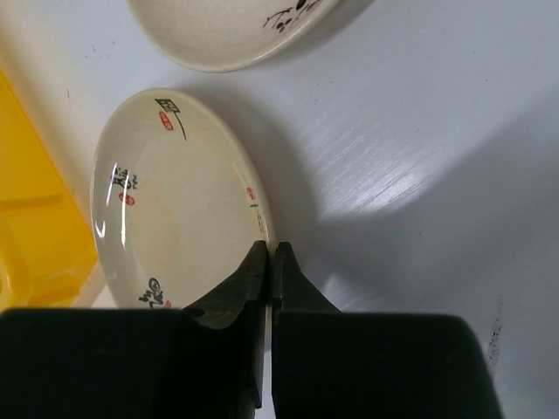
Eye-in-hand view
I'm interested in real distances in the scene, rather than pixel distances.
est. distance pixel x=28, y=176 to pixel x=383, y=291:
25.9 centimetres.
farthest of pixel x=28, y=176 and pixel x=155, y=205:
Pixel x=28, y=176.
pixel x=435, y=285 camera depth:
12.6 centimetres.
